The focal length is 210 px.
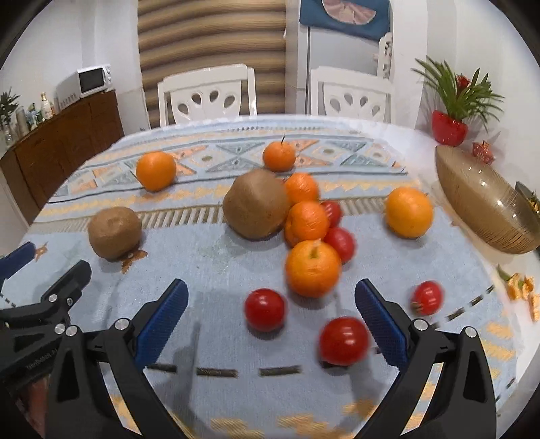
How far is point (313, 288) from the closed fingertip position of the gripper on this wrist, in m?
0.029

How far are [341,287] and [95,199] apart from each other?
367 millimetres

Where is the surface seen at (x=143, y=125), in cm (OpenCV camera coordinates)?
(-121.4, -94.0, 157.1)

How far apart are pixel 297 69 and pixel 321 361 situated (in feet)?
4.184

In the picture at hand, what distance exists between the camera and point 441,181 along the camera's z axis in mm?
228

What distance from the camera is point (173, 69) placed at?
1.289 m

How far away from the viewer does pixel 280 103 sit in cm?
162.7

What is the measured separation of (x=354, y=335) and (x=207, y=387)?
9.6 cm

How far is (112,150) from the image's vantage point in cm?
41.8

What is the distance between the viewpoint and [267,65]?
54.43 inches

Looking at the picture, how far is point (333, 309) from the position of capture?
141 millimetres

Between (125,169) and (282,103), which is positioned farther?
(282,103)

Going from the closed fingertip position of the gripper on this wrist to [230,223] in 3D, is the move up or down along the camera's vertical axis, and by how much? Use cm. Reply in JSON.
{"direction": "up", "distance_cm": 3.6}

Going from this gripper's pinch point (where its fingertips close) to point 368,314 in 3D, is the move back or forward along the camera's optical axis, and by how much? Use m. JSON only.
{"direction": "back", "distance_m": 0.039}

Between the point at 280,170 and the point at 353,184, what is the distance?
10.1cm

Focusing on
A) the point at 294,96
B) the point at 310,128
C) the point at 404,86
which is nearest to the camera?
the point at 310,128

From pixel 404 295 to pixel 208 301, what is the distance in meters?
0.161

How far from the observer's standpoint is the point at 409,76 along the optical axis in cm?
54.8

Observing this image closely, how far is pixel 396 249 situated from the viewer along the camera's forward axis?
180 millimetres

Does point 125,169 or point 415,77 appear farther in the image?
point 415,77

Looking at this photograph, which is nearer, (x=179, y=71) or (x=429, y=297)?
(x=429, y=297)

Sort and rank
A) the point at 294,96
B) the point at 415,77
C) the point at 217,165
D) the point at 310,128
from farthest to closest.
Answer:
the point at 294,96, the point at 415,77, the point at 310,128, the point at 217,165

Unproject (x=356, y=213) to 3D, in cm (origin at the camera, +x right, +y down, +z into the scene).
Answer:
(9.6, -1.1, 22.0)

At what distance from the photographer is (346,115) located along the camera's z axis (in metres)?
0.668

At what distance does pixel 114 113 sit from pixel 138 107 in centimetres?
28.2

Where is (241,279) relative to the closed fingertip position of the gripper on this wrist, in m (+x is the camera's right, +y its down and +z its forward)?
(-0.024, 0.009, 0.033)

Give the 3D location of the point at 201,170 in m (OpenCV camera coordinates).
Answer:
(-0.103, -0.079, 0.293)
